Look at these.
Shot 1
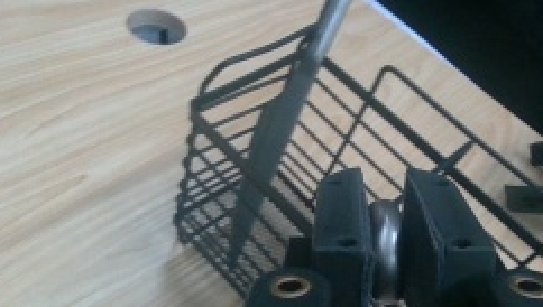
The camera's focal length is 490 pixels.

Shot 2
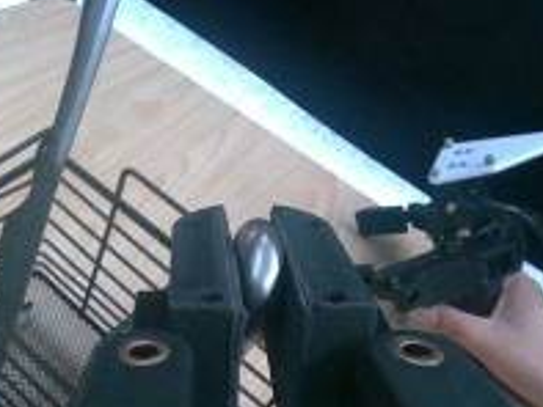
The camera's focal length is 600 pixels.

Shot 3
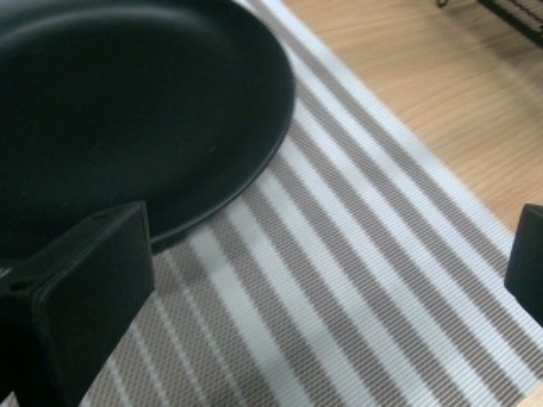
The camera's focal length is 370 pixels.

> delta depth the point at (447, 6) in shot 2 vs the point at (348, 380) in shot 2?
114.4 centimeters.
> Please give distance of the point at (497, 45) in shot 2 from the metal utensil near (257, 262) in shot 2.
123.3 centimeters.
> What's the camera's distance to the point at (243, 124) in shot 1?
39.5 centimeters.
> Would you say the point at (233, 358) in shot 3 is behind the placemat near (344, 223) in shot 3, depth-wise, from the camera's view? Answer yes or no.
No.
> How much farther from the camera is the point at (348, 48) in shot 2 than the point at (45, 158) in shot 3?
116.2 centimeters.
